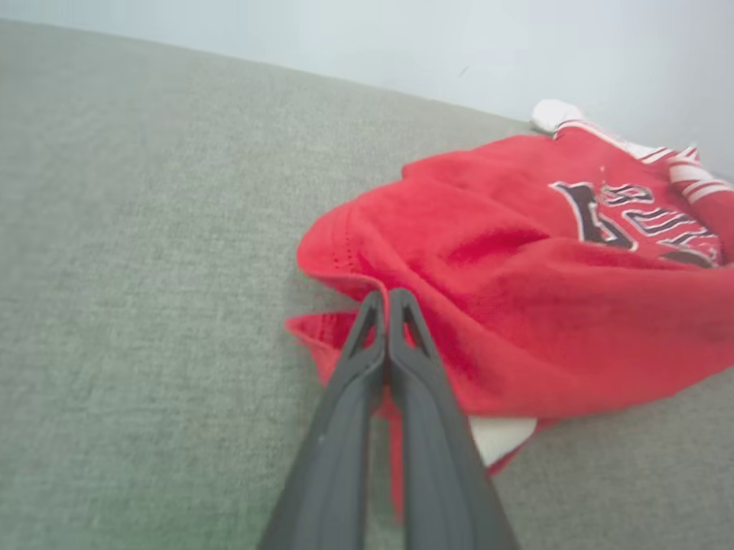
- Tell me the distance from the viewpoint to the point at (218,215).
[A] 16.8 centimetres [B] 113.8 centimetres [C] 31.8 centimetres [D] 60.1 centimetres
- [A]
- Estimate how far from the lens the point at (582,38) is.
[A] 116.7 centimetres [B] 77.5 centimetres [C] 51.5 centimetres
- [C]
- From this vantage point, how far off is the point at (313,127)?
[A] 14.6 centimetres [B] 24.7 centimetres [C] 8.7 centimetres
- [B]
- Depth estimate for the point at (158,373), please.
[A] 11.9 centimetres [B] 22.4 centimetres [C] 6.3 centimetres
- [A]
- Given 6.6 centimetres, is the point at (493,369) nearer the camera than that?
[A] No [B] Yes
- [A]
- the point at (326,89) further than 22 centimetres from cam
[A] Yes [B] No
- [A]
